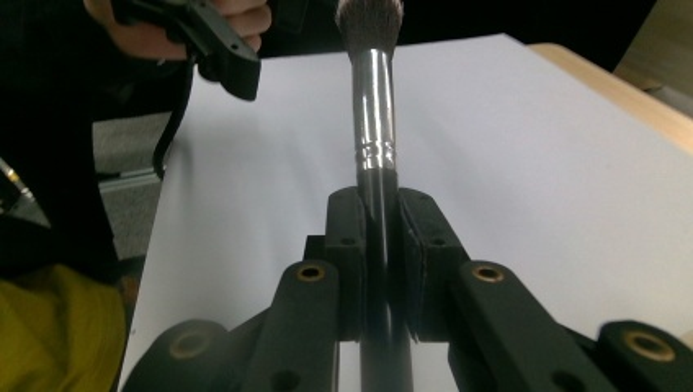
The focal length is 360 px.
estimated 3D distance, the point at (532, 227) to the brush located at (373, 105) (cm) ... 23.5
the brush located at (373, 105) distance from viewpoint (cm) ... 9.7
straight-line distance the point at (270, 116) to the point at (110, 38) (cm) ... 17.8
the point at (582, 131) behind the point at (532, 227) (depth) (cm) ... 9.4
